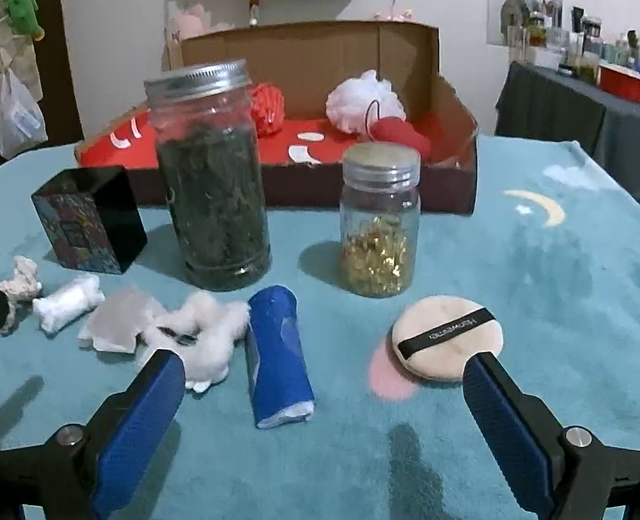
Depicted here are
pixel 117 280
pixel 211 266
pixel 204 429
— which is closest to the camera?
pixel 204 429

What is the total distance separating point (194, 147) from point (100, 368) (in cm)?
12.6

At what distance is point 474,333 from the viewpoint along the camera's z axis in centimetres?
16.9

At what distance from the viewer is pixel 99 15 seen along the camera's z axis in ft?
3.86

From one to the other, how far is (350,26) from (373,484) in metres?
0.49

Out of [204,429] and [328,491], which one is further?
[204,429]

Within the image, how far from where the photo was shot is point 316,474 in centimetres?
13.1

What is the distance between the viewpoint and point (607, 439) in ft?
0.40

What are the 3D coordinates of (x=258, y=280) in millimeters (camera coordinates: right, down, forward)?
(-38, 12, 232)

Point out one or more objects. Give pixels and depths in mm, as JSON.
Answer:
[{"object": "box", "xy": [88, 219], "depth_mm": 217}]

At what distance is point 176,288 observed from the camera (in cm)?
22.7

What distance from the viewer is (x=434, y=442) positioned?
0.454 feet

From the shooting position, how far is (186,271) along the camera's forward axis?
0.24 m

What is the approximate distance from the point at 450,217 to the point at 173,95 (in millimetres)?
216

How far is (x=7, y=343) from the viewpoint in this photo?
0.600 ft

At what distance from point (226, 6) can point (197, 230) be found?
1.33 m

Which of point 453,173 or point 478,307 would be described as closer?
point 478,307

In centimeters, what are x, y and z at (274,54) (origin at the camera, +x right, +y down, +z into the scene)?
(-6.1, -27.6, 46.0)
